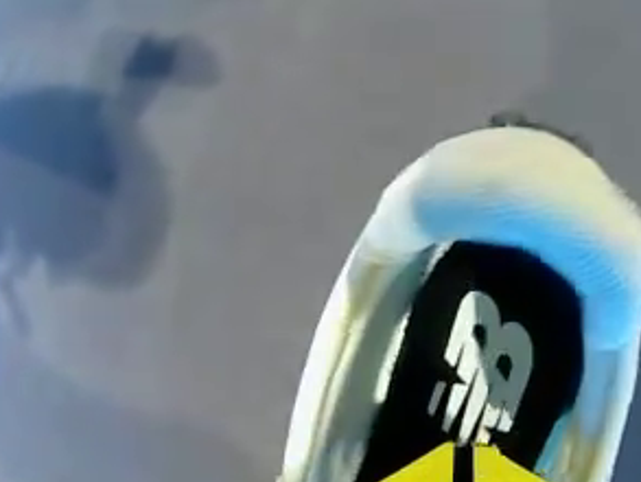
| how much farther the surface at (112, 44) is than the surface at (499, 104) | 65mm. |
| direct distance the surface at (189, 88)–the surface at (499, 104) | 144mm. |
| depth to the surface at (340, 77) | 188mm. |
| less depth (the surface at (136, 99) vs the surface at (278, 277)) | The surface at (278, 277). |
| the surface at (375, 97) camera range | 182mm. |
